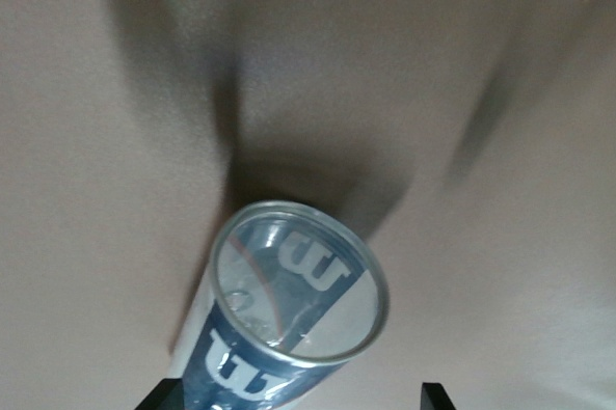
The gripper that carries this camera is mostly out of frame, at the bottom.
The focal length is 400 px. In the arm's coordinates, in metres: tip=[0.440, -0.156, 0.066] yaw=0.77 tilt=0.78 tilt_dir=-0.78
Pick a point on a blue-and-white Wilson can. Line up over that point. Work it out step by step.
Blue-and-white Wilson can: pixel (290, 303)
Where the gripper would land: (302, 344)
Offset right in the image: about -0.006 m
Offset up in the image: about 0.004 m
Image right, in the arm's axes = (cos(yaw), sin(yaw)) = (cos(0.77), sin(0.77)) = (0.718, 0.696)
Image up, in the arm's axes = (-sin(yaw), cos(yaw)) = (-0.696, 0.718)
Move = offset right * image right + offset up * image up = -0.006 * (0.718, 0.696) + 0.004 * (-0.696, 0.718) = (-0.007, -0.001) m
New position = tip + move = (0.440, -0.156) + (-0.007, -0.001) = (0.433, -0.157) m
Length of the move = sqrt((-0.007)^2 + (-0.001)^2) = 0.007 m
Already lined up (within 0.02 m)? 0.007 < 0.02, so yes
